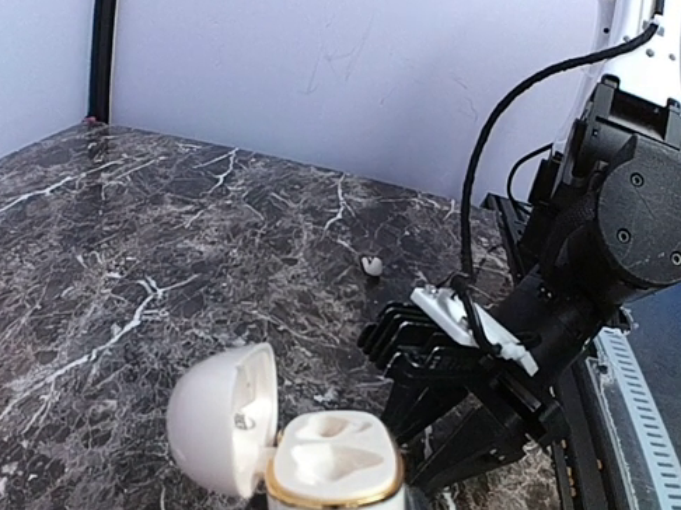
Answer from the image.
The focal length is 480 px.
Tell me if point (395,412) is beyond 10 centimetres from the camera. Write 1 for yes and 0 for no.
1

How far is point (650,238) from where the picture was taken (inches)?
approx. 6.9 inches

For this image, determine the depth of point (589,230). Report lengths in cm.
approx. 20.0 centimetres

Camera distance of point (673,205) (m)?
approx. 0.176 metres

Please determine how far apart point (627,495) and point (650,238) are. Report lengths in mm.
approx. 215 millimetres

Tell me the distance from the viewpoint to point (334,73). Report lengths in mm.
approx. 727 millimetres

